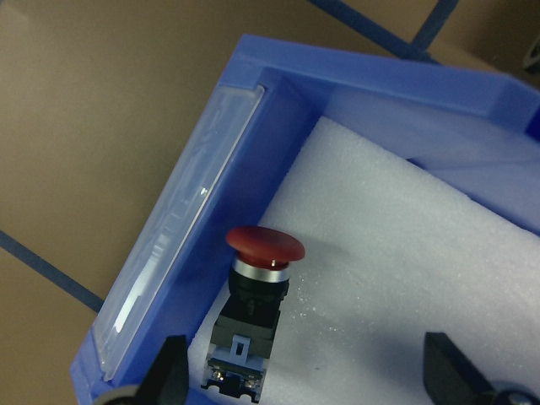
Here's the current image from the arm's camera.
Q: fingertips to the red-capped button under 6 cm?
A: yep
Q: fingertips to the white foam sheet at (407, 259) under 20 cm?
A: yep
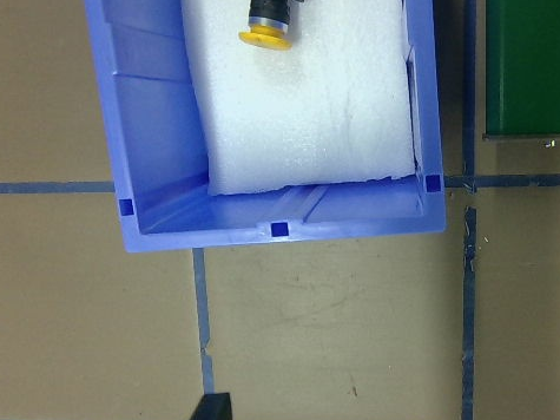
Q: fingertips to the white foam sheet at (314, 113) under 23 cm?
A: nope
